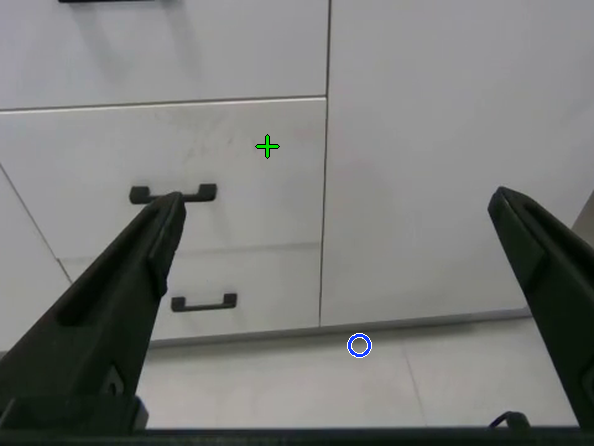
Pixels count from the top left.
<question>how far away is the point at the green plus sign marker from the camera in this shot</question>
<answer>48 cm</answer>
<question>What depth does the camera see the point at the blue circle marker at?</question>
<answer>81 cm</answer>
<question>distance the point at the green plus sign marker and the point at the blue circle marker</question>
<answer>49 cm</answer>
